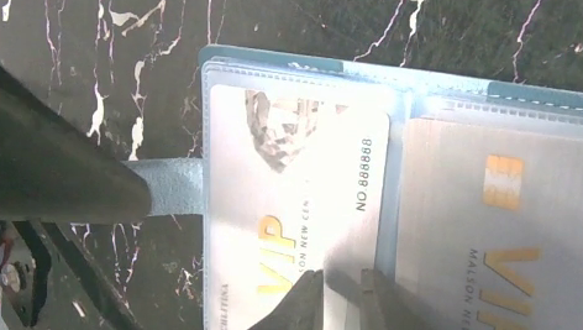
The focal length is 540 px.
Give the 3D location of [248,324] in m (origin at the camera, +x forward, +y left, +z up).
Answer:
(0.173, 0.014, -0.052)

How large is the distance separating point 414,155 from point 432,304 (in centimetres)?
3.7

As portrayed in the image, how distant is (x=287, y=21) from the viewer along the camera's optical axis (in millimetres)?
164

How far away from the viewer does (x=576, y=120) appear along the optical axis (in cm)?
10.0

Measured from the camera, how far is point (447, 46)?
0.127 m

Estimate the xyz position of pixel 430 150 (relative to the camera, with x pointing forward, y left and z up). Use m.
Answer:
(0.121, -0.032, 0.003)

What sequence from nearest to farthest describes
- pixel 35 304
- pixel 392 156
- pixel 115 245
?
pixel 392 156
pixel 115 245
pixel 35 304

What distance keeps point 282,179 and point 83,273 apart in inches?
7.98

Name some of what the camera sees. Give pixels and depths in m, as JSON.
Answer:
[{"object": "chip card", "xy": [529, 231], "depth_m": 0.106}, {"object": "numbered card", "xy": [282, 193], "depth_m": 0.154}]

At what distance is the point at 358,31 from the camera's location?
5.73 inches

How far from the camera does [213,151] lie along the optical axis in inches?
6.50

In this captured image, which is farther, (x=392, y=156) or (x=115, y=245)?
(x=115, y=245)

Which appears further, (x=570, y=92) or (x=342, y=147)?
(x=342, y=147)

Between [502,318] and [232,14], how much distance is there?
126mm

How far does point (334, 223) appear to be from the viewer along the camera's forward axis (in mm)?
146

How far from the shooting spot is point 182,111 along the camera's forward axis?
210 mm

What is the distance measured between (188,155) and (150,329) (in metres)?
0.098

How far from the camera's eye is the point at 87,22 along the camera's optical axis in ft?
0.826
